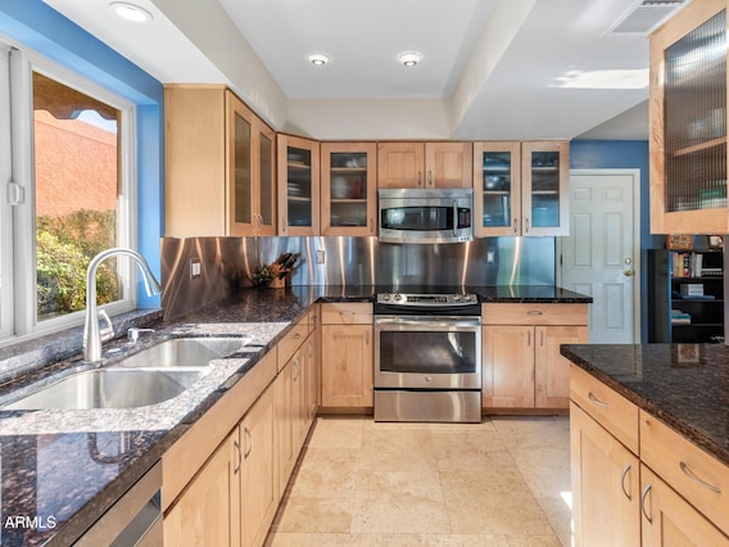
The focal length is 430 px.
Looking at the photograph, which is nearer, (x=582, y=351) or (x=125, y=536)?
(x=125, y=536)

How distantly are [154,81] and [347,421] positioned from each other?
240 cm

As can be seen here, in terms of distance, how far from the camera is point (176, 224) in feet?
7.50

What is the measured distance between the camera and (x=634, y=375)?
1.22 meters

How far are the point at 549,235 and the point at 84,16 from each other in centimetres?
311

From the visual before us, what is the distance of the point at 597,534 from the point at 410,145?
2.76 m

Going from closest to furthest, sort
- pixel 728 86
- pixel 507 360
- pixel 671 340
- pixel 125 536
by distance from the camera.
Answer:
pixel 125 536 < pixel 728 86 < pixel 507 360 < pixel 671 340

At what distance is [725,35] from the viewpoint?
3.75 ft

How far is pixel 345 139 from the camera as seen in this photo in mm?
3371

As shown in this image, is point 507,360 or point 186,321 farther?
point 507,360

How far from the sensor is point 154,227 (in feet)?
7.33

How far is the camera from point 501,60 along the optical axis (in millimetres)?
1936

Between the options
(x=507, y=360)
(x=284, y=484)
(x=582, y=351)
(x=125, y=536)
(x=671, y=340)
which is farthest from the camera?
(x=671, y=340)

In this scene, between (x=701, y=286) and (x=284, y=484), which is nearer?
(x=284, y=484)

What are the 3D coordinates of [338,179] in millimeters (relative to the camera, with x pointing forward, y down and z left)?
(3435, -754, 208)

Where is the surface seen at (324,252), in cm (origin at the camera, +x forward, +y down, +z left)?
(376, -18, 35)

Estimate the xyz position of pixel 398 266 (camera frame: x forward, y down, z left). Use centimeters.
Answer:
(372, -6, -30)

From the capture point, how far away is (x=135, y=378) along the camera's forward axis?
1.50 m

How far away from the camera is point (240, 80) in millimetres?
2310

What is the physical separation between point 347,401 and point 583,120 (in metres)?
2.51

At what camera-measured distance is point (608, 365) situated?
132 centimetres

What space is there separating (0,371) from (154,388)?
1.39ft

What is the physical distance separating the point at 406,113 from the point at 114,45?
2030mm
